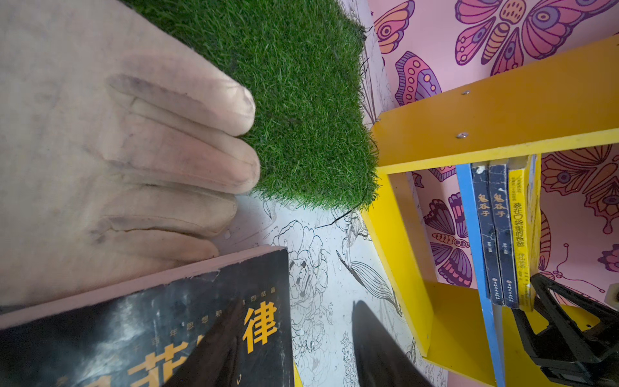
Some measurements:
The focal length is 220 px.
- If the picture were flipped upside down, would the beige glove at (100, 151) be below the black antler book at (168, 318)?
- Yes
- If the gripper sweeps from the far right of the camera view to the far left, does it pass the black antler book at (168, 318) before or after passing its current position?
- After
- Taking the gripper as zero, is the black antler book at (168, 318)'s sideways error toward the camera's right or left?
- Left
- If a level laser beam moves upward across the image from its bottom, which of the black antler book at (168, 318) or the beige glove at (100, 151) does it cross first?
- The black antler book
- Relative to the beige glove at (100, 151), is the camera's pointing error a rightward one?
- Yes
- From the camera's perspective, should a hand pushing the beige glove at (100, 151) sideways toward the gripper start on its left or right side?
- Left
